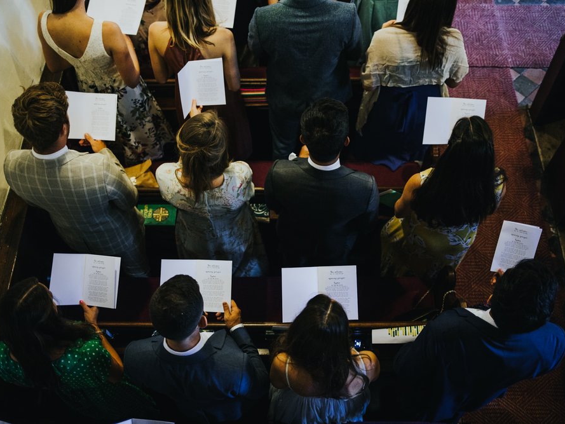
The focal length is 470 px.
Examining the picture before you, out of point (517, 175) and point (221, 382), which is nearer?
point (221, 382)

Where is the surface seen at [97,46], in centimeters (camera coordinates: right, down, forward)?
(-98, -88, 248)

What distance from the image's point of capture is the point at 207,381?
5.71 feet

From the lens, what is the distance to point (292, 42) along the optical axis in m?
2.51

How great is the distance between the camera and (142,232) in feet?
9.06

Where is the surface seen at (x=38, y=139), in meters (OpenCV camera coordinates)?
(-1.03, -0.31, 1.96)

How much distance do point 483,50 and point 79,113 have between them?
11.7ft

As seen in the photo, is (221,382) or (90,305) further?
(90,305)

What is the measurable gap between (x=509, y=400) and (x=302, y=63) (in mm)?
2354

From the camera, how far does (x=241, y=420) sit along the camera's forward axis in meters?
2.28

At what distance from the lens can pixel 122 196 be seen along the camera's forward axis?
2.26 meters

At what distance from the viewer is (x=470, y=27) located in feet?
14.6

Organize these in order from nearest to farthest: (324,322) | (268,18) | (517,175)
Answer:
(324,322) < (268,18) < (517,175)

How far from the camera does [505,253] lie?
232cm

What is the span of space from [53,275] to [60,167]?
57cm

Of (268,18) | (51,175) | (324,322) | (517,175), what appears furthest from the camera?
(517,175)

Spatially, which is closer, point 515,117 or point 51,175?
point 51,175

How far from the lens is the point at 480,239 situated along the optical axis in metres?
3.42

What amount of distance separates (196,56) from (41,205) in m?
1.10

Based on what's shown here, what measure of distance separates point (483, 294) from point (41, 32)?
3.15 m

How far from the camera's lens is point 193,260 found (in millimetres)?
2270

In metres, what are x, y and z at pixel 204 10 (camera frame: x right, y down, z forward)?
(-0.41, -1.05, 2.44)

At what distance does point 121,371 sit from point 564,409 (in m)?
2.55
